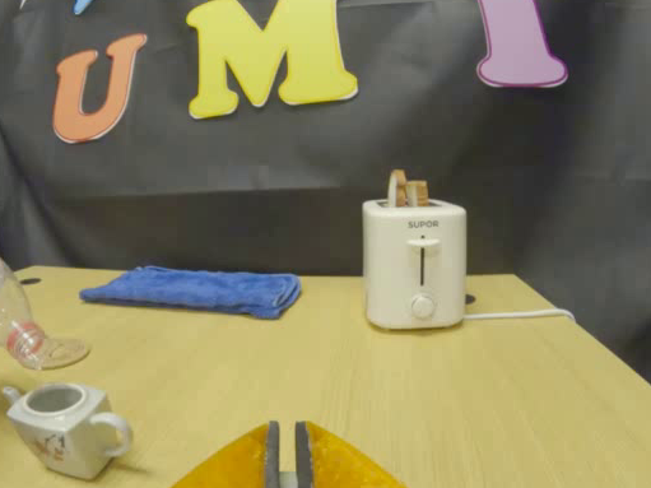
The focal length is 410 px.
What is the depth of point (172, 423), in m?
0.294
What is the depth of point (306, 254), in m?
0.756
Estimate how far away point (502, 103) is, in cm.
55.4
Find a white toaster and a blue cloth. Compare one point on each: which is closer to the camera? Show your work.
White toaster: pixel (410, 235), depth ≈ 45.1 cm
Blue cloth: pixel (235, 292), depth ≈ 60.4 cm
Compare the depths: 45.1 < 60.4
Closer to the camera: white toaster
